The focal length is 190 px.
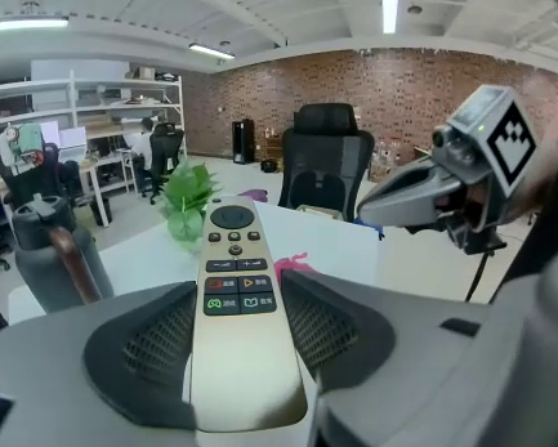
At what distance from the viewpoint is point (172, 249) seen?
465mm

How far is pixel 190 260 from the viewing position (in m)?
0.442

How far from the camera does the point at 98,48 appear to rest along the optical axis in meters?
1.397

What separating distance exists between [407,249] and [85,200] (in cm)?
374.0

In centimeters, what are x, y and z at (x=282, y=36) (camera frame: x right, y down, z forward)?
(29.2, -391.0, 298.6)

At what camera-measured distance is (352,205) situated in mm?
1073

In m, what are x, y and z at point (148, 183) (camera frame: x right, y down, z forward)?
(-1.975, -0.545, 2.492)

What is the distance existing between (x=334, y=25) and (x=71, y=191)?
483.1cm

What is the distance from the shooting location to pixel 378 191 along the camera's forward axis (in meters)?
0.210

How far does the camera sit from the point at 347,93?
3.427 meters

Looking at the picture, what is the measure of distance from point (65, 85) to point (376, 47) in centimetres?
537.3

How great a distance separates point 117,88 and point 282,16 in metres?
3.180

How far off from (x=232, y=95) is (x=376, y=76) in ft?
11.266

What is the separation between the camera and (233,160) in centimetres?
454.1

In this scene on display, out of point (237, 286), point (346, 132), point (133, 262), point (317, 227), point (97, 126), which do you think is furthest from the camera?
point (97, 126)

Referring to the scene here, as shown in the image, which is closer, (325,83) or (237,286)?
(237,286)

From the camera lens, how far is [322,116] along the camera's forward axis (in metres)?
0.996

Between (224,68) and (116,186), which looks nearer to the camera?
(116,186)

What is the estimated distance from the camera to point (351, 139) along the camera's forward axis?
0.983 metres

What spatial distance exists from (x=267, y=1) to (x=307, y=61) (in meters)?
1.786

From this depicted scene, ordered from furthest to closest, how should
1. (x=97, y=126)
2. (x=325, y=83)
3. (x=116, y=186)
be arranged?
(x=325, y=83) > (x=116, y=186) > (x=97, y=126)

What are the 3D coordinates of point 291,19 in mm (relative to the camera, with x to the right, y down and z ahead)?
(441, -3514, 2306)

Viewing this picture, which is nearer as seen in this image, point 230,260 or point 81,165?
point 230,260
